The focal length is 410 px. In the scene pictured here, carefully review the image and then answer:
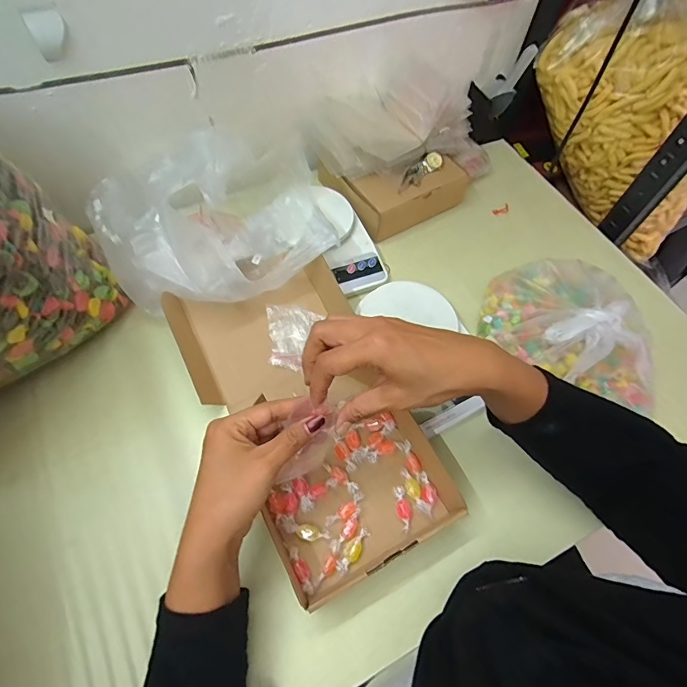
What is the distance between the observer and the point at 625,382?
446mm

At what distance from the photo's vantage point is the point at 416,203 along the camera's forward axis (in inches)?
21.65

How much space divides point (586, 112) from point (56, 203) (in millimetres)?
715

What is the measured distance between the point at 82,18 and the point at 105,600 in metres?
0.54

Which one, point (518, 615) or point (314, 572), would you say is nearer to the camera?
point (518, 615)

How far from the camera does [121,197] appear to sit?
17.80 inches

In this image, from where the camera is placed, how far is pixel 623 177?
0.61m

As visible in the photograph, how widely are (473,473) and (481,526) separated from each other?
1.97 inches

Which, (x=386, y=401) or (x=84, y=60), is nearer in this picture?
(x=386, y=401)

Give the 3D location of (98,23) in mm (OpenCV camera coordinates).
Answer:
(-239, -312, 399)

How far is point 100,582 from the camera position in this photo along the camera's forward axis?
37.0 cm

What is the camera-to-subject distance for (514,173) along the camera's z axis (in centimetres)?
64.5

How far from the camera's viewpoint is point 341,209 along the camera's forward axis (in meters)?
0.56

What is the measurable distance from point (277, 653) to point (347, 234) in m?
0.46

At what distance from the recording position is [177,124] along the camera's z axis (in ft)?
1.65

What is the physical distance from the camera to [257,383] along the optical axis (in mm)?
459

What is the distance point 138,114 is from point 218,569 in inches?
19.47

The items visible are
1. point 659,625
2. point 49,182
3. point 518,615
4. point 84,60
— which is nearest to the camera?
point 659,625

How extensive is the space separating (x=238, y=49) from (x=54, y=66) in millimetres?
189

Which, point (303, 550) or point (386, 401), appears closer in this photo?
point (386, 401)

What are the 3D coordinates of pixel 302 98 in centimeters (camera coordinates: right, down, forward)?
(-5.5, -33.1, 55.1)

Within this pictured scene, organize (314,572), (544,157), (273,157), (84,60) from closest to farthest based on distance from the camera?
(314,572) → (84,60) → (273,157) → (544,157)

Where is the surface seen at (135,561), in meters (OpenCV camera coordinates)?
(-0.193, 0.203, 0.380)
